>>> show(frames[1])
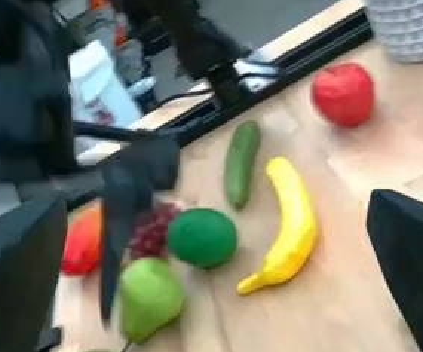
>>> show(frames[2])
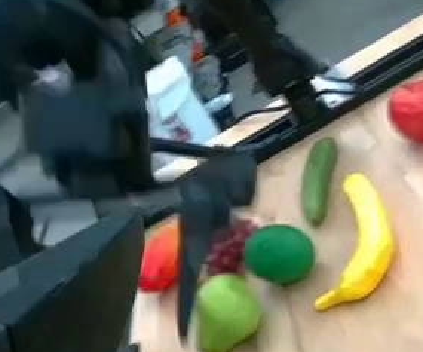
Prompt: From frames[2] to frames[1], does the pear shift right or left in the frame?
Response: left

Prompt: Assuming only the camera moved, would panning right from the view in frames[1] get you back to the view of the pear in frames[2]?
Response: no

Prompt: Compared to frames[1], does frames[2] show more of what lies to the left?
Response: yes

